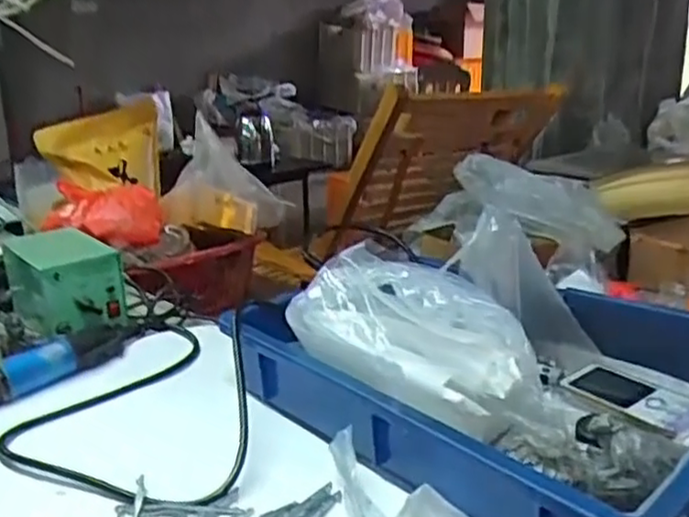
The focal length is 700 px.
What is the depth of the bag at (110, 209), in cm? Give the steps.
Edges: (42, 222), (163, 228)
Physical size ~ 20.0 cm
Size in pixels = sqrt((163 - 42)**2 + (228 - 222)**2) = 121 px
Distance = focal length * physical size / size in pixels = 700 * 20.0 / 121 = 115.7 cm
